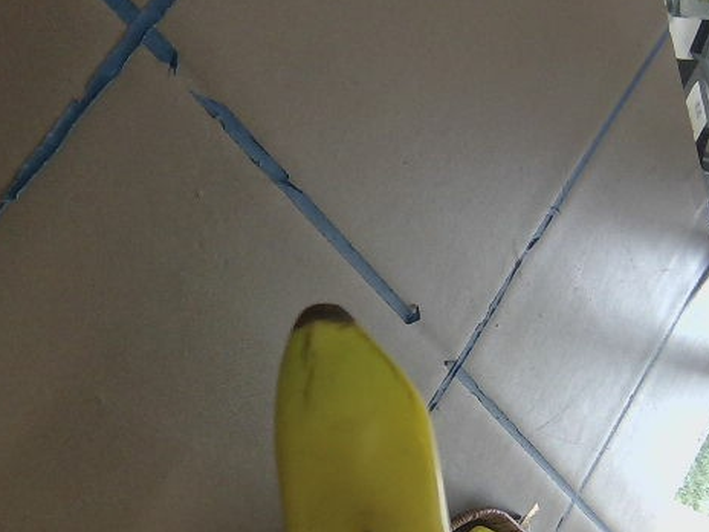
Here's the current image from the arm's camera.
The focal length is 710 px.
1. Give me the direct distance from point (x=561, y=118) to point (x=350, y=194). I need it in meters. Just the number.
0.250
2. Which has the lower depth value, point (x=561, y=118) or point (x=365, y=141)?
point (x=365, y=141)
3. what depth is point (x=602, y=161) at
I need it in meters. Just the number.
0.700
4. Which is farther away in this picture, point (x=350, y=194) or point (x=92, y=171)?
point (x=350, y=194)
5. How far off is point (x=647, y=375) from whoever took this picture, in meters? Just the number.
0.957
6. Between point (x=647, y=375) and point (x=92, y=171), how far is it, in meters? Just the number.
0.825
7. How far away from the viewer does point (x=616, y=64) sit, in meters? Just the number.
0.667
